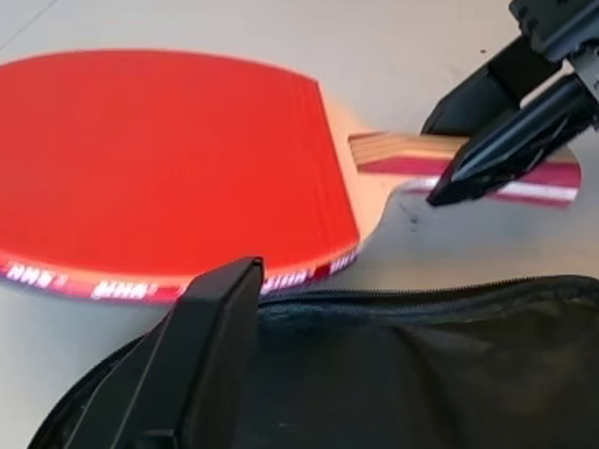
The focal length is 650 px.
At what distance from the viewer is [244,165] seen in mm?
272

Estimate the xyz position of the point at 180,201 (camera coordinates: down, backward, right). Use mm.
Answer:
(-8, -253, -44)

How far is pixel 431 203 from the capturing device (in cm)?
27.6

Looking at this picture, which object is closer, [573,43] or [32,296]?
[573,43]

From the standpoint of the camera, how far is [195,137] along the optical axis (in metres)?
0.281

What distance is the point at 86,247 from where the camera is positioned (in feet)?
0.759

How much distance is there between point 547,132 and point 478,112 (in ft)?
0.142

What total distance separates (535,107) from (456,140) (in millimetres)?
44

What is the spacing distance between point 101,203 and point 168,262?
0.038 metres

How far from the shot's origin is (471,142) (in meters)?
0.257

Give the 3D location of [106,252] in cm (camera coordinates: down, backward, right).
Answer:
(1.0, -23.1, -6.5)

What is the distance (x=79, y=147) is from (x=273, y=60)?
221 millimetres

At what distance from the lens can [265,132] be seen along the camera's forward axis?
28.9 centimetres

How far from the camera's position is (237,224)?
0.809ft

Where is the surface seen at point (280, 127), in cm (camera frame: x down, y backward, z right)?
(-4.3, -29.3, -0.7)

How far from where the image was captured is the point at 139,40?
0.504 metres

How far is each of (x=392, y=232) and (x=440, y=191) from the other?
7.9 cm

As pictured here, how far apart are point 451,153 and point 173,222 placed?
116mm

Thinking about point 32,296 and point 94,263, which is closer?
point 94,263

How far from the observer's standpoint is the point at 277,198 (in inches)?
10.21
